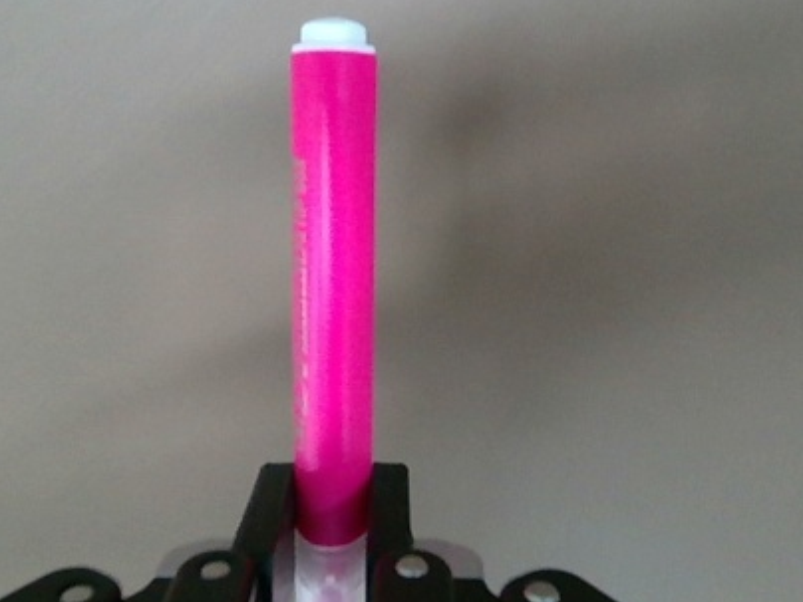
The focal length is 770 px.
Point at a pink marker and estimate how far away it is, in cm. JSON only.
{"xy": [330, 62], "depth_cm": 12.1}
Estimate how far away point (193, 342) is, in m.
0.26
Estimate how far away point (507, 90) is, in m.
0.23
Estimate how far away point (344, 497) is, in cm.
14.1
